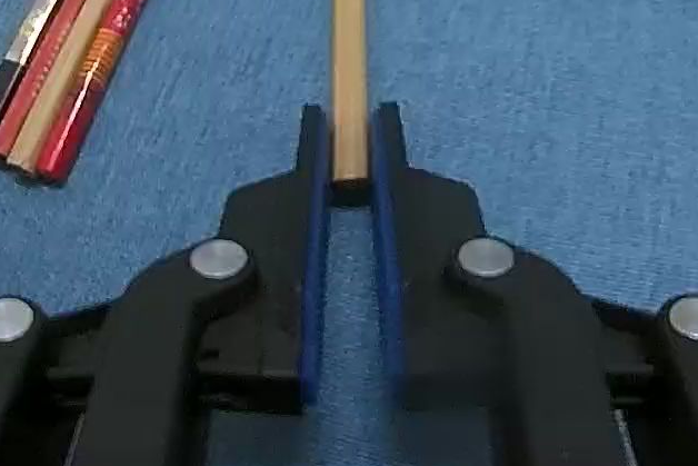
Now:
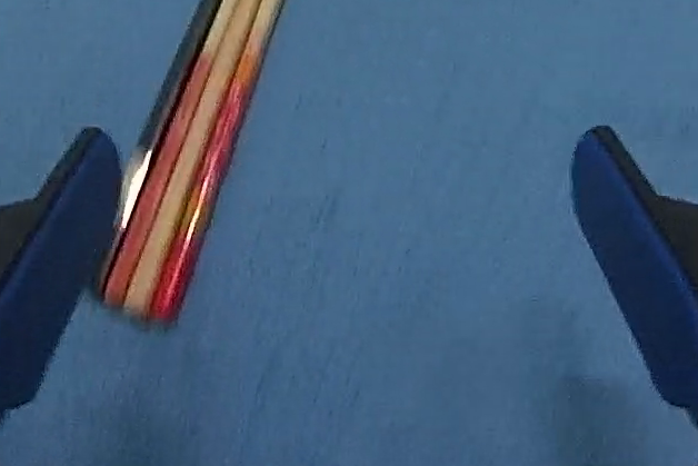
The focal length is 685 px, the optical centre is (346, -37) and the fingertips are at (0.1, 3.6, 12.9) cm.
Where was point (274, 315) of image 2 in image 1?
[180, 178]
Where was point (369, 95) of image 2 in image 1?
out of view
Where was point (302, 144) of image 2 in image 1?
out of view
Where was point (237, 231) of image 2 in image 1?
[147, 82]
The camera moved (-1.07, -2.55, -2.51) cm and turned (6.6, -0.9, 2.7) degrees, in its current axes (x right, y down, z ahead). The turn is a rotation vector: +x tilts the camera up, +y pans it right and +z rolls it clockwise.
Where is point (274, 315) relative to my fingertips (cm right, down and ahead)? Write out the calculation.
Same point in image 1: (180, 178)
Lens distortion: significant, but it mostly cancels in the depth
Corrected for the turn = (180, 178) rotated by (-6.6, 0.9, -2.7) degrees = (197, 275)
Parallax in x = 197 − 274 = -77 px
Pixels from centre = 197 − 346 = -149 px
Depth = (focal length × move right − pixels from centre × move ahead) / parallax = (685 × (-1.07) − (-149) × (-2.51)) / (-77) = (-732.95 − 373.99) / (-77) = -1106.94 / (-77) = 14.4 cm
Right of the camera ≈ -1.7 cm
Down from the camera ≈ 8.2 cm
Offset = (right, down, depth) − fingertips = (-1.7, 8.2, 14.4) − (0.1, 3.6, 12.9) = (-1.8, 4.6, 1.5) cm
Between the fingers? no
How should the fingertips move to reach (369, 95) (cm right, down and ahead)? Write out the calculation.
Same point in image 1: out of view, so can't triangulate
Depth ≈ 18.8 cm
Right of the camera = (x − centre x) × depth / focal length = (369 − 346) × 18.8 / 685 = 0.6 cm
Down from the camera = (y − centre y) × depth / focal length = (95 − (-37)) × 18.8 / 685 = 3.6 cm
Offset = (right, down, depth) − fingertips = (0.6, 3.6, 18.8) − (0.1, 3.6, 12.9) = (0.5, 0.0, 5.9) cm
Between the fingers? no
